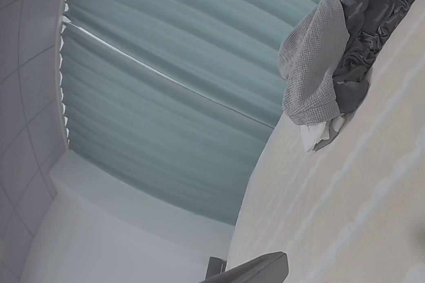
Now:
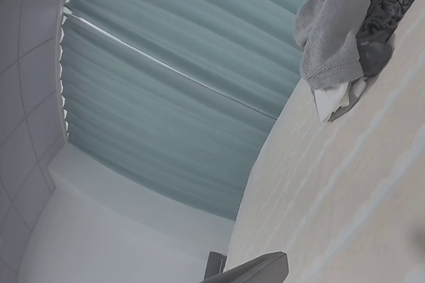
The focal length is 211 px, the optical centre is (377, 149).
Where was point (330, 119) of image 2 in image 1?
[314, 149]
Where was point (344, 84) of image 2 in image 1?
[322, 123]
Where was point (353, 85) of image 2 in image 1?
[331, 122]
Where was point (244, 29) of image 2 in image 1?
[240, 39]
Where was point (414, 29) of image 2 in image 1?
[388, 67]
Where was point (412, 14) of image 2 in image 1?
[389, 47]
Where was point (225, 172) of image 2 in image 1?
[225, 179]
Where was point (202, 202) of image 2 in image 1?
[202, 208]
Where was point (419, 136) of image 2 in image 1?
[377, 188]
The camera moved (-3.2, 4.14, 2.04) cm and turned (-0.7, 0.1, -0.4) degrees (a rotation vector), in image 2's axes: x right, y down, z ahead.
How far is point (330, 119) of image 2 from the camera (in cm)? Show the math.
In image 1: (314, 149)
Lens distortion: small
Without the rotation = (314, 149) rotated by (0.7, -0.1, 0.4) degrees = (314, 146)
Disparity in y = 146 - 119 = 27 px
Pixels from centre = 146 - 149 = -3 px
Depth = (focal length · move down - pixels from centre · move ahead) / disparity = (211 · 4.14 - (-3) · 2.04) / 27 = (873.54 - (-6.12)) / 27 = 879.66 / 27 = 32.6 cm
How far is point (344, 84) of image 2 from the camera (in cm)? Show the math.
In image 1: (322, 123)
Lens distortion: small
Without the rotation = (322, 123) rotated by (0.7, -0.1, 0.4) degrees = (322, 120)
Disparity in y = 120 - 84 = 36 px
Pixels from centre = 120 - 149 = -29 px
Depth = (focal length · move down - pixels from centre · move ahead) / disparity = (211 · 4.14 - (-29) · 2.04) / 36 = (873.54 - (-59.16)) / 36 = 932.7 / 36 = 25.9 cm
